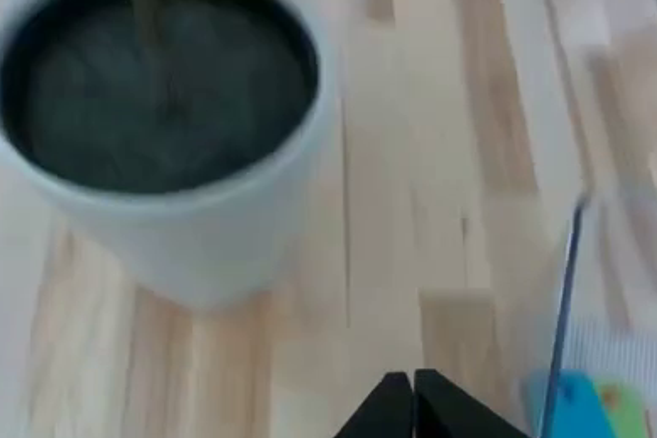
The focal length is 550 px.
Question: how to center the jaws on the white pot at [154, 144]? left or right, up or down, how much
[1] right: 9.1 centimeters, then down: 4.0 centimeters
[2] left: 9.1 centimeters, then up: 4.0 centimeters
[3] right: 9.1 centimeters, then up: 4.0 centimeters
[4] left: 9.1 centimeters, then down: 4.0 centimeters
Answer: 2

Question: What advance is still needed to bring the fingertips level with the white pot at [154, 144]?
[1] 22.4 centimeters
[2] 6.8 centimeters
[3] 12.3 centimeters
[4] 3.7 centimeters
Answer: 3

